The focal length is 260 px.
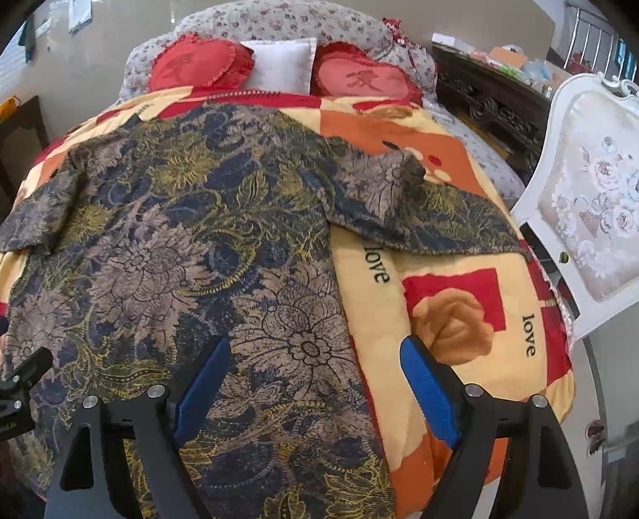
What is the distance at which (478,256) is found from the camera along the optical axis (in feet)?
0.980

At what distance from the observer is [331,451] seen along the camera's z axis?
5.39 inches

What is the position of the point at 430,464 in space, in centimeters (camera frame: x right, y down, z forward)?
(9.6, 17.3, 15.0)

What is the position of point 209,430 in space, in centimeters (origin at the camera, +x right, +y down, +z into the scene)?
(-7.5, 11.5, 13.3)

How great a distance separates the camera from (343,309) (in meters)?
0.213

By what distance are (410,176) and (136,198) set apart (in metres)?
0.359

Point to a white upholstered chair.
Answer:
[598, 207]

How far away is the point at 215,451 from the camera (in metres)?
0.123

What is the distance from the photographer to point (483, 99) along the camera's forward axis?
2.542 ft

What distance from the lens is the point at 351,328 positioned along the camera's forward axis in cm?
21.5

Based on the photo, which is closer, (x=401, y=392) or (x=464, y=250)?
(x=401, y=392)

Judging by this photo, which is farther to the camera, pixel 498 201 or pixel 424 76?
pixel 424 76

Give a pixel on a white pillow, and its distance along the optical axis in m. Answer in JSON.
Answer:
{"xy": [280, 66], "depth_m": 0.661}

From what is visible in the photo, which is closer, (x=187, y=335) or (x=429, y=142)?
(x=187, y=335)

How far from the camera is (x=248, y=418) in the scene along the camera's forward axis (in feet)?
0.469

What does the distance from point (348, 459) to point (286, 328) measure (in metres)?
0.111

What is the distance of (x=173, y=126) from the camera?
1.024ft

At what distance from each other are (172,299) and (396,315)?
209mm

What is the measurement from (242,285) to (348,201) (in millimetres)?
142
